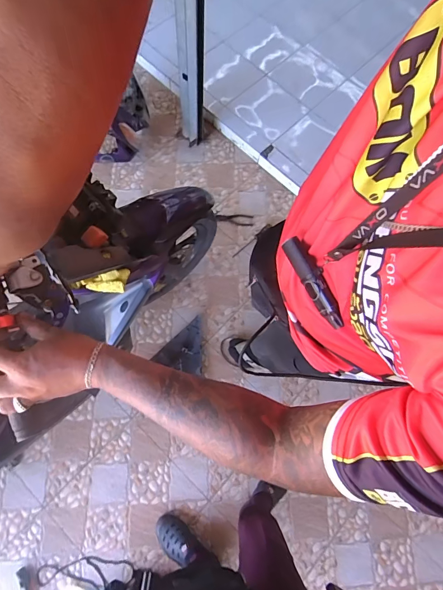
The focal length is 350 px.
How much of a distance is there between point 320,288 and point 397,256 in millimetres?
140

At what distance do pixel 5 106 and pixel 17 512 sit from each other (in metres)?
1.45

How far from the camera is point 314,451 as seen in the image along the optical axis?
1.018ft

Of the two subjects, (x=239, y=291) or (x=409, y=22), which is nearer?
(x=239, y=291)

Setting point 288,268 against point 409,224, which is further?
point 288,268

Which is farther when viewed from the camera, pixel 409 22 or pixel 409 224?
pixel 409 22

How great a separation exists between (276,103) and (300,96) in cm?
13.3

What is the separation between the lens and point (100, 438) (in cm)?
127.0

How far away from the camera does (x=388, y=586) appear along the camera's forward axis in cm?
111.6

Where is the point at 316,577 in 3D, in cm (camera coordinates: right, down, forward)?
(30.3, 90.2, 112.7)

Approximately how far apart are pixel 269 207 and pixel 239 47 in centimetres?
103.2

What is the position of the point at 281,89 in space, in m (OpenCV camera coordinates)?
(0.298, -1.027, 1.770)

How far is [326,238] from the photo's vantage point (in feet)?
1.27

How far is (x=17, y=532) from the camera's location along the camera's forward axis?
3.839 ft

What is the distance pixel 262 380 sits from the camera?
4.518ft

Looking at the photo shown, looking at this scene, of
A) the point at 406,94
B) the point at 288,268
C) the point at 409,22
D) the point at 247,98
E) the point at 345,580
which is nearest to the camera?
the point at 406,94

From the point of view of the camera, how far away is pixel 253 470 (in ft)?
1.12

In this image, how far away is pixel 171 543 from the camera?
1.12 meters

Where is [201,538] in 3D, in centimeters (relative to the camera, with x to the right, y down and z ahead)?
(-6.6, 78.8, 114.6)

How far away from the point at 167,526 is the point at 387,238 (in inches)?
48.29

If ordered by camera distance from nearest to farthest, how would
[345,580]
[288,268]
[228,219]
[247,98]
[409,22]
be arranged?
[288,268] < [345,580] < [228,219] < [247,98] < [409,22]

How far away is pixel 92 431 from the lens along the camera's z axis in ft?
4.20

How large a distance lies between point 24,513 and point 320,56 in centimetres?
239.4
